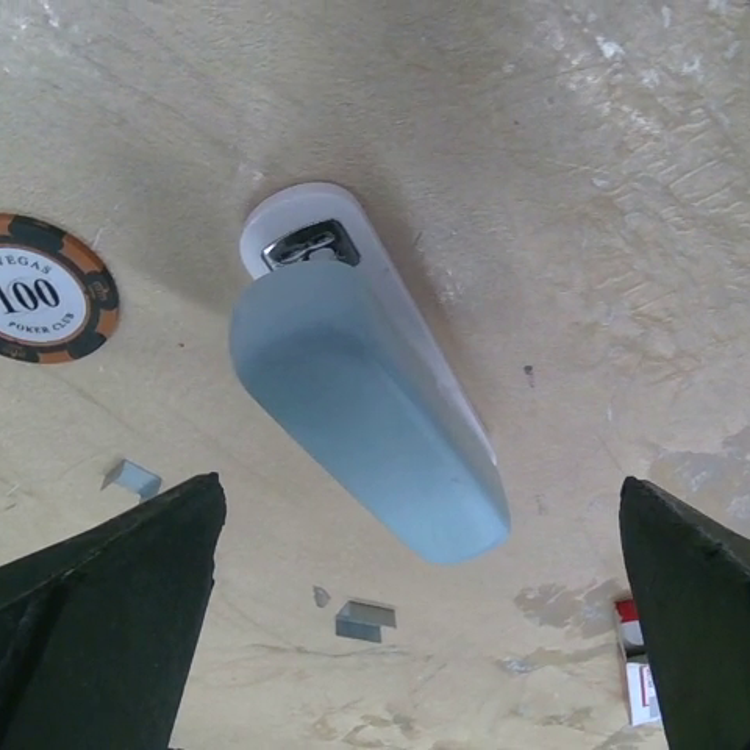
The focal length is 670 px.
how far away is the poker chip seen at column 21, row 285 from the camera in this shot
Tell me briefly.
15.4 cm from the camera.
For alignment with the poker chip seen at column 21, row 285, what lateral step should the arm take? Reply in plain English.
For the poker chip seen at column 21, row 285: 9.3 cm to the left.
